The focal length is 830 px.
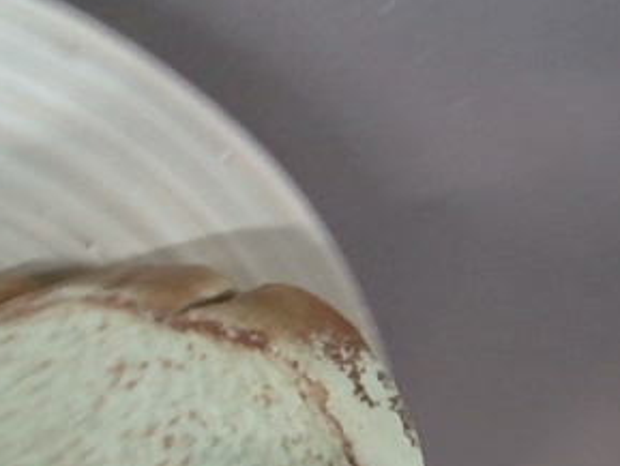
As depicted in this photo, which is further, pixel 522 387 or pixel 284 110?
pixel 522 387

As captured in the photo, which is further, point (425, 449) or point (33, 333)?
point (425, 449)

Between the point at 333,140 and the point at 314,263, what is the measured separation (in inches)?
1.79

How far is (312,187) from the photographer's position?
0.246 metres

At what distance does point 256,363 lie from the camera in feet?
0.532

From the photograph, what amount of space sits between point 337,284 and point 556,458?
11.8 centimetres

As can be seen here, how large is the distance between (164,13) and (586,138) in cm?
12.9

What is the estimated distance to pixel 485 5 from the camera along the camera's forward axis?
0.783ft

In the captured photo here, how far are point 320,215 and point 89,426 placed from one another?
95mm

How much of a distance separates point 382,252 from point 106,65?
0.327 ft

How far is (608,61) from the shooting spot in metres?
0.246

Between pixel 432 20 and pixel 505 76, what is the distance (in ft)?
0.091

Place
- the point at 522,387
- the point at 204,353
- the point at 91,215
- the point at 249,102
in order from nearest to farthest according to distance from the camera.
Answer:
the point at 204,353 → the point at 91,215 → the point at 249,102 → the point at 522,387

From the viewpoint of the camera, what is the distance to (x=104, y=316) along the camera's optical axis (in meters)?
0.176

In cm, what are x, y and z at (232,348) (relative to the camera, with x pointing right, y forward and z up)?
(-1.5, 16.4, -2.3)

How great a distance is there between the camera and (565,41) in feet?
0.799

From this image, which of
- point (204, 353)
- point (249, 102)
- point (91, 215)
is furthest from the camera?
point (249, 102)

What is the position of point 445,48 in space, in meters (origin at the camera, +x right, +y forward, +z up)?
(0.040, 0.241, 0.054)

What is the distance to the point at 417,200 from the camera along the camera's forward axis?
0.251m

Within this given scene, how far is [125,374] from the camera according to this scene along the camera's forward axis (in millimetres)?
176

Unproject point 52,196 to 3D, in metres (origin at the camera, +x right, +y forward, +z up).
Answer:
(-0.061, 0.210, 0.009)

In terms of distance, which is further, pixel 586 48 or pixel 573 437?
pixel 573 437

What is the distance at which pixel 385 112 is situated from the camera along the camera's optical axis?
0.799 feet
